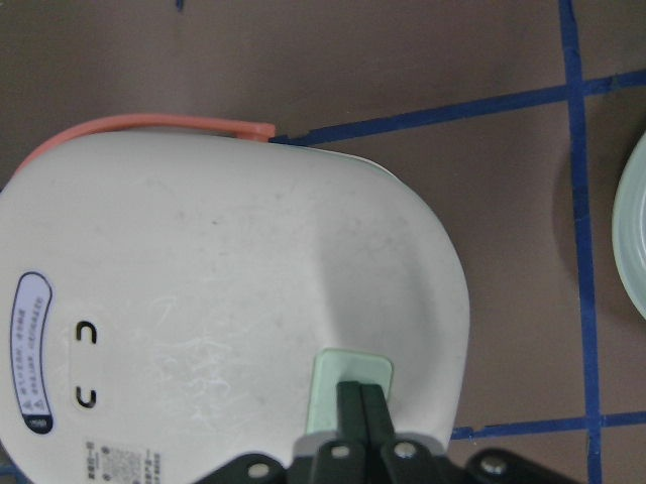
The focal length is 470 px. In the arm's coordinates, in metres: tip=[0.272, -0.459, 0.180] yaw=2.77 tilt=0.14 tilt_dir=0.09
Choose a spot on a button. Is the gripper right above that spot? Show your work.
Button: pixel (347, 364)
Going straight down, the gripper lands at: (373, 283)
Offset right in the picture ≈ -0.005 m
Offset up in the picture ≈ 0.018 m, ignoring height (the point only appears below the landing spot because of the viewpoint)
Picture right, in the arm's axes = (cos(yaw), sin(yaw)) = (cos(2.77), sin(2.77)) = (-0.932, 0.363)
Picture up, in the arm's axes = (-sin(yaw), cos(yaw)) = (-0.363, -0.932)
Move = offset right × picture right + offset up × picture up = -0.005 × (-0.932, 0.363) + 0.018 × (-0.363, -0.932) = (-0.002, -0.019) m
Goal = tip + move = (0.272, -0.459) + (-0.002, -0.019) = (0.270, -0.478) m
Distance to move = √((-0.002)² + (-0.019)²) = 0.019 m
Lined up (within 0.02 m)? 0.019 < 0.02, so yes
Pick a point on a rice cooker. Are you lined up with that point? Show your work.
Rice cooker: pixel (202, 301)
Going straight down, the gripper lands at: (373, 283)
Offset right in the picture ≈ -0.053 m
Offset up in the picture ≈ 0.039 m, ignoring height (the point only appears below the landing spot because of the viewpoint)
Picture right, in the arm's axes = (cos(yaw), sin(yaw)) = (cos(2.77), sin(2.77)) = (-0.932, 0.363)
Picture up, in the arm's axes = (-sin(yaw), cos(yaw)) = (-0.363, -0.932)
Move = offset right × picture right + offset up × picture up = -0.053 × (-0.932, 0.363) + 0.039 × (-0.363, -0.932) = (0.035, -0.056) m
Goal = tip + move = (0.272, -0.459) + (0.035, -0.056) = (0.307, -0.515) m
Distance to move = √(0.035² + (-0.056)²) = 0.066 m
Lined up (within 0.02 m)? 0.066 ≥ 0.02, so no
